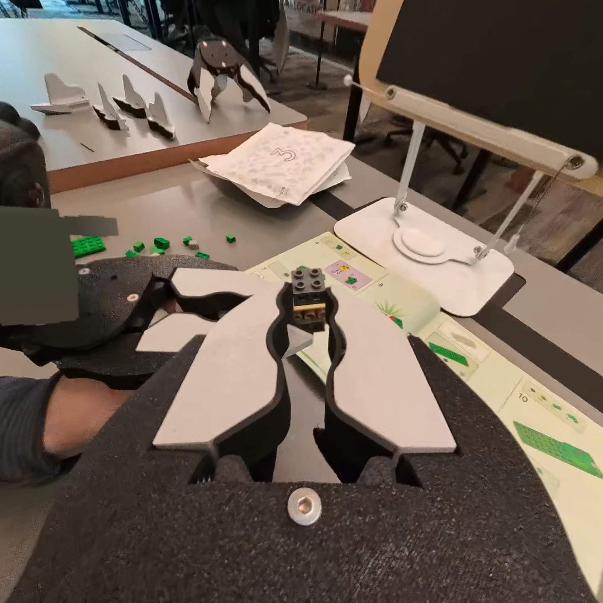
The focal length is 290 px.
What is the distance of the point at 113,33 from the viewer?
1.035 m

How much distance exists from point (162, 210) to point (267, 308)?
39.4cm

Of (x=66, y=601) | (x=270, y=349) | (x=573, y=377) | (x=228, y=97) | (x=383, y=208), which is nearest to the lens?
(x=66, y=601)

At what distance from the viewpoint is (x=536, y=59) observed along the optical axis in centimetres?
24.1

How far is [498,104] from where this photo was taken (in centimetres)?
26.3

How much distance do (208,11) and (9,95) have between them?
3.224 metres

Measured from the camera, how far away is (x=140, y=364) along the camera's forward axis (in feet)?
0.458

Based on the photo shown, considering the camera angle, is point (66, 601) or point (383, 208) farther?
point (383, 208)

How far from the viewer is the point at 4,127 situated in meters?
0.114

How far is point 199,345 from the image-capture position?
3.54 inches

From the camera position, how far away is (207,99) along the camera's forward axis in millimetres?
562

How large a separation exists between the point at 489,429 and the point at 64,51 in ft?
4.126

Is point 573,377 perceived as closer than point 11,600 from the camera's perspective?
No

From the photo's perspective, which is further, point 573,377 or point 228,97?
point 228,97

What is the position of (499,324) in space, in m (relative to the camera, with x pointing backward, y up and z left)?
(-0.331, -0.028, -0.232)

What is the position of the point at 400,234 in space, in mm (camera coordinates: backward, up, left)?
(-418, 96, -144)

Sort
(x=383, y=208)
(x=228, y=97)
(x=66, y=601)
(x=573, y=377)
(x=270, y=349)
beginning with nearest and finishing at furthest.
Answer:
1. (x=66, y=601)
2. (x=270, y=349)
3. (x=573, y=377)
4. (x=383, y=208)
5. (x=228, y=97)

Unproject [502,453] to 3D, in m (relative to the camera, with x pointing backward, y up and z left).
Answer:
(-0.060, -0.033, -0.043)

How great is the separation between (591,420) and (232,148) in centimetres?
64.5

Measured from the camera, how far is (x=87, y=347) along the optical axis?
0.465ft

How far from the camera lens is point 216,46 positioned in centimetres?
57.0

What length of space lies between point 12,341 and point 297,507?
0.178 metres

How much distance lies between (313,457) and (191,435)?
189 millimetres
